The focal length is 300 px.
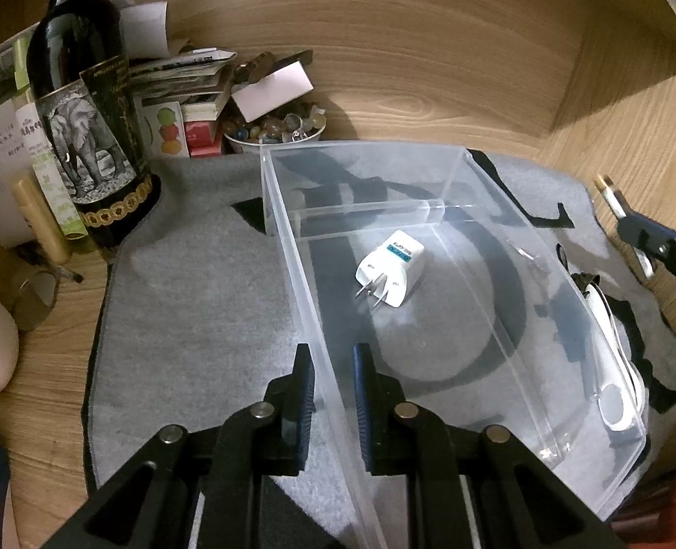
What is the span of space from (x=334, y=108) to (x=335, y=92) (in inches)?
0.83

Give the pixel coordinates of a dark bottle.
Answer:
(85,123)

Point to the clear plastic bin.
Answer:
(500, 200)

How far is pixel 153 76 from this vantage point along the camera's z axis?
0.510 ft

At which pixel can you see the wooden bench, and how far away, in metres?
[431, 84], 0.322 metres

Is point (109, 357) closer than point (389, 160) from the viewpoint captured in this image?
Yes

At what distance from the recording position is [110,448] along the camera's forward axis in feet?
0.371

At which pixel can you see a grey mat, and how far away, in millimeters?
(197,303), 182 millimeters

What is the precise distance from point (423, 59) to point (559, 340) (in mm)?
344

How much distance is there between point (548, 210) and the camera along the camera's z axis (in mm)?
322

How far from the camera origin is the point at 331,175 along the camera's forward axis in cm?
20.1

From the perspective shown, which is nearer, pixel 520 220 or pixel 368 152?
pixel 520 220

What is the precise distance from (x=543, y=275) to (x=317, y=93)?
308mm

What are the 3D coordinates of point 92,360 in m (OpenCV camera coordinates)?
(-0.167, 0.058, 0.146)

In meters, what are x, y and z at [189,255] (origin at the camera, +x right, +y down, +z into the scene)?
(-0.110, -0.014, 0.203)

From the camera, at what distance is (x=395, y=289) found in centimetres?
18.7

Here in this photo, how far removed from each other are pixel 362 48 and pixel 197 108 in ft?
0.671

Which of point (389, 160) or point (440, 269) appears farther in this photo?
point (440, 269)

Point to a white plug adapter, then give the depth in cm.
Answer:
[391,268], 17.6 cm

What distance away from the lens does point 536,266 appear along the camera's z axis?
163 mm

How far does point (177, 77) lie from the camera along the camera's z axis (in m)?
0.162

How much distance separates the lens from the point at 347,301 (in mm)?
199
